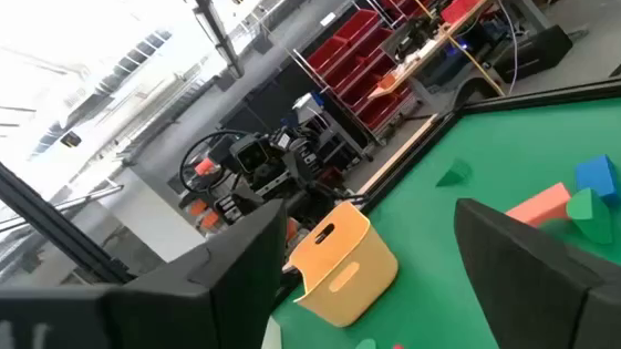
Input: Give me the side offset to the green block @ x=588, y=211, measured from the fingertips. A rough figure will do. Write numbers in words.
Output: Nineteen centimetres to the right.
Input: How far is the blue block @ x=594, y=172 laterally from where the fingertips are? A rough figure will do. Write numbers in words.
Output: Twenty-three centimetres to the right.
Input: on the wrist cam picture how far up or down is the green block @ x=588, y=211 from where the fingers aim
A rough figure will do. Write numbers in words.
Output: Nine centimetres down.
